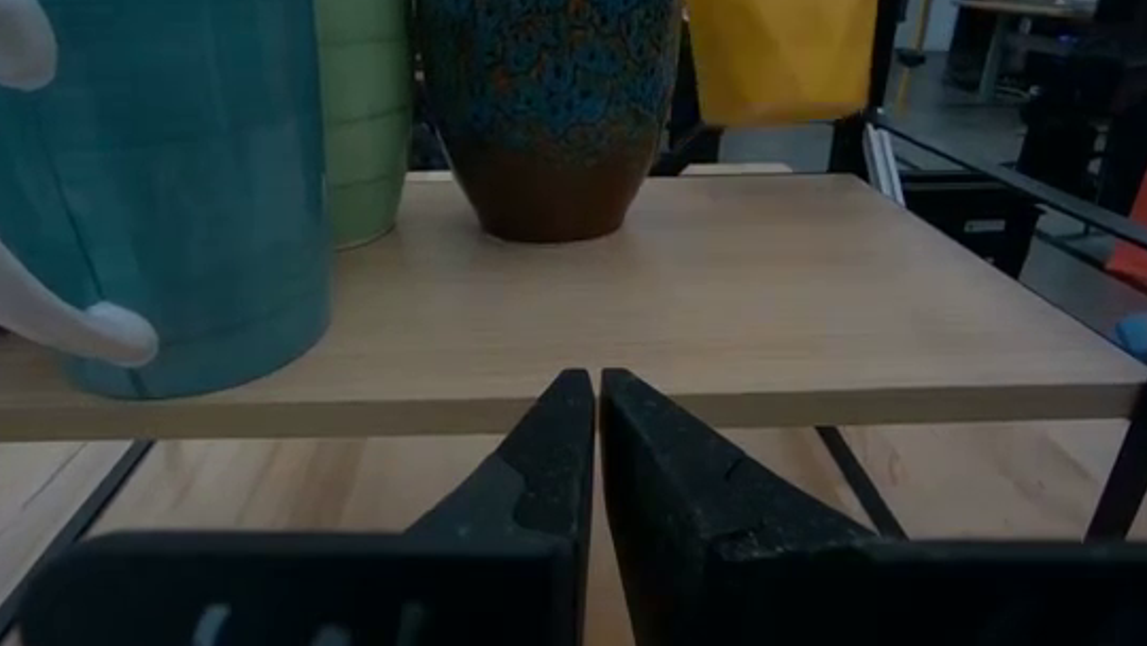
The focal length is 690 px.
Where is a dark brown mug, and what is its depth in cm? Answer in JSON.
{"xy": [549, 71], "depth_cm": 23.1}
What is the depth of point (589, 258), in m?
0.262
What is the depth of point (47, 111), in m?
0.142
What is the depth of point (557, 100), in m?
0.236
